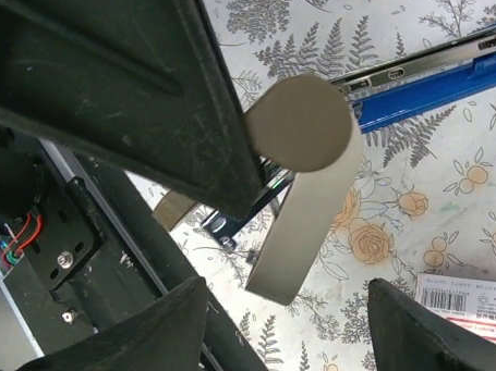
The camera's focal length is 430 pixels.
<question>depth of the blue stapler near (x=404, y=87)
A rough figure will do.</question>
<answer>Approx. 11 inches</answer>
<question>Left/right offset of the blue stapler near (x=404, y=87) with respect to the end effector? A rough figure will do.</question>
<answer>Right by 3 inches</answer>
